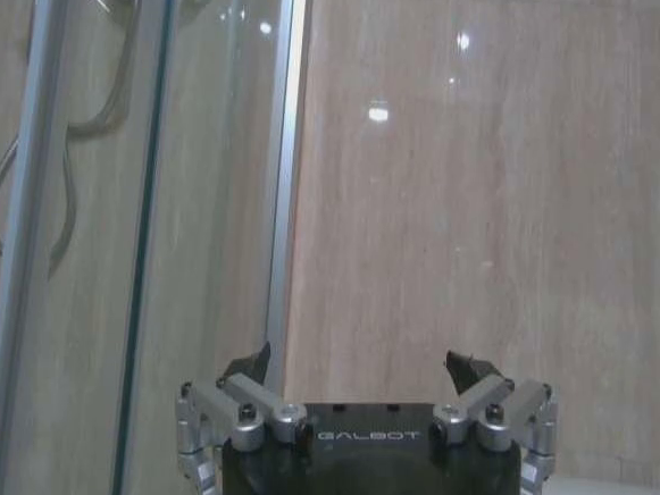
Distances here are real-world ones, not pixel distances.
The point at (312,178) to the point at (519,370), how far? They're about 43.3 centimetres apart.
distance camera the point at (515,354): About 61.1 centimetres from the camera.
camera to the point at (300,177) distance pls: Maybe 66.6 centimetres.
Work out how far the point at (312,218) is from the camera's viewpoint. Depth: 65.8 centimetres.
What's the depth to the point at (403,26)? The camera is 68.7 centimetres from the point at (403,26).
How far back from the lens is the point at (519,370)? Approximately 60.0 centimetres.
